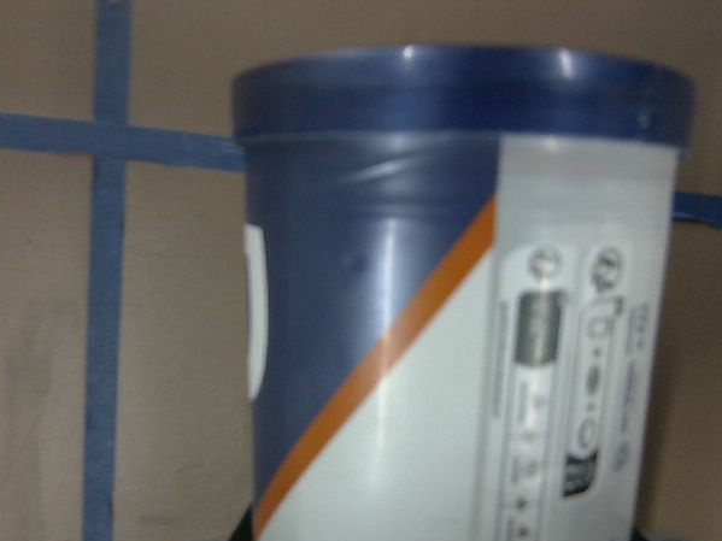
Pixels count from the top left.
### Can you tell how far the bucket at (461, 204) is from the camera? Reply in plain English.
From where the picture was taken, the bucket is about 74 mm away.

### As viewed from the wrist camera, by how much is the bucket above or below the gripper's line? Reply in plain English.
Looking through the wrist camera, the vertical separation between the gripper's forward line and the bucket is 78 mm up.

